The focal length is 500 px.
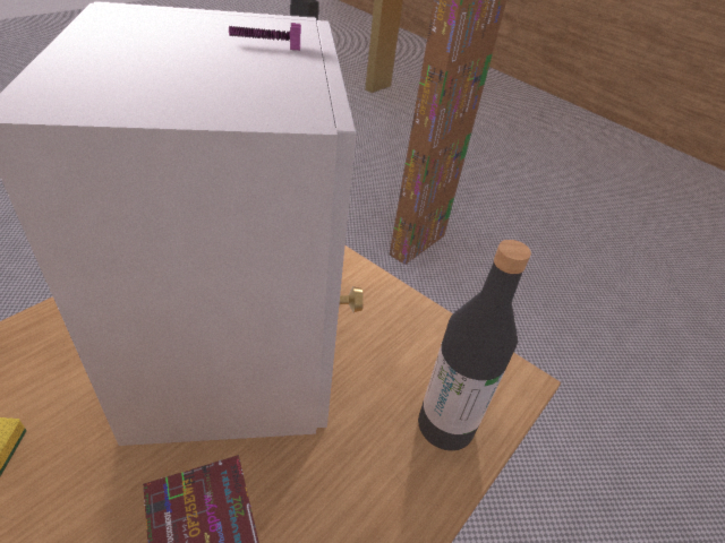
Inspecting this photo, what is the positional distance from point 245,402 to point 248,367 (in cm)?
6.5

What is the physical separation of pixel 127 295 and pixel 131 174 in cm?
12.6

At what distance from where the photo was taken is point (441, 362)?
1.838ft

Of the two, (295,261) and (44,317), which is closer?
(295,261)

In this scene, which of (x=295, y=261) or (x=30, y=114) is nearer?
(x=30, y=114)

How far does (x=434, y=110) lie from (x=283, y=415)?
1.361 m

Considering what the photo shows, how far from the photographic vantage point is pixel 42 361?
0.672 m

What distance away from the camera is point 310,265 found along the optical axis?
0.441m

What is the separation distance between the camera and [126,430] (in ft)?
1.889

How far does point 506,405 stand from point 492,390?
0.156 m

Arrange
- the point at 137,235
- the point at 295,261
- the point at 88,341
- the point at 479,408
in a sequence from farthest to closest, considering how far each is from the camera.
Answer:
1. the point at 479,408
2. the point at 88,341
3. the point at 295,261
4. the point at 137,235

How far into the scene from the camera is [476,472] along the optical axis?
615mm

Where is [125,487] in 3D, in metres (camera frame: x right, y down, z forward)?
(-0.267, 0.243, 0.560)

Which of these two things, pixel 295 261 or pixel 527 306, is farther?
pixel 527 306

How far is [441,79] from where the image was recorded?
1627 mm

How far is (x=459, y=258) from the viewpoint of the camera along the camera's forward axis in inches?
87.80

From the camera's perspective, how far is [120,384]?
0.518 meters

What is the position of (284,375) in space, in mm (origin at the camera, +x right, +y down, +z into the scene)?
(-85, 113, 542)

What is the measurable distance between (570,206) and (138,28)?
2.546 m

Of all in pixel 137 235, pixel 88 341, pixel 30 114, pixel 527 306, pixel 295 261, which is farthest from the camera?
pixel 527 306

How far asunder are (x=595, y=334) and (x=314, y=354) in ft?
5.700

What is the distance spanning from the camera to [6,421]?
57.6cm

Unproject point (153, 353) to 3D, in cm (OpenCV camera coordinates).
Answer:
(-20.7, 8.1, 49.3)
